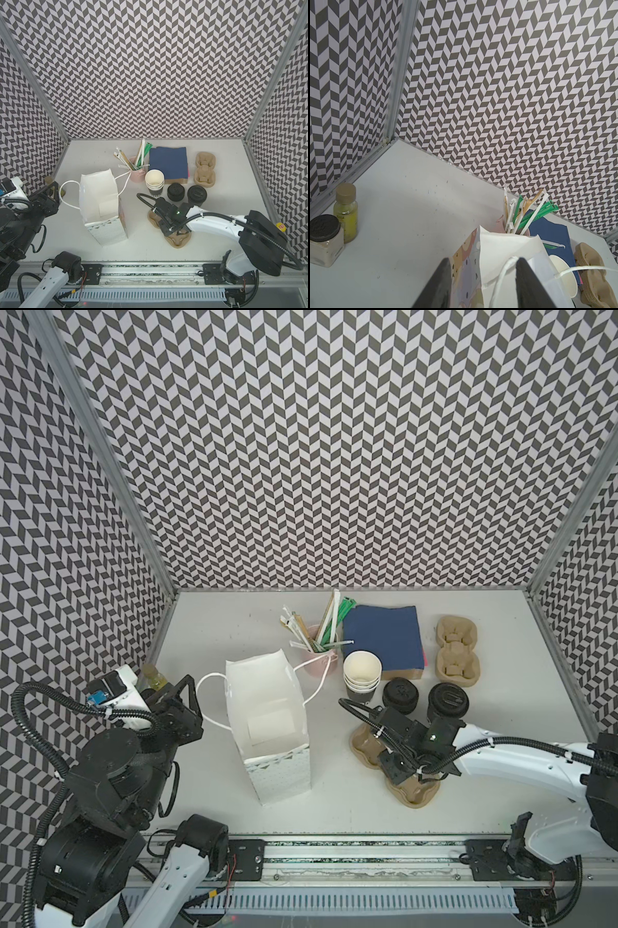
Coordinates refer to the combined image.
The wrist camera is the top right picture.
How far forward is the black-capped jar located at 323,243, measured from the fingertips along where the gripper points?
14.4 centimeters
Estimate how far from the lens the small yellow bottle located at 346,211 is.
32.3 centimeters
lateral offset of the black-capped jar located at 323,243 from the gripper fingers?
left 26.2 centimeters
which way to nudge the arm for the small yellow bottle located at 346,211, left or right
left
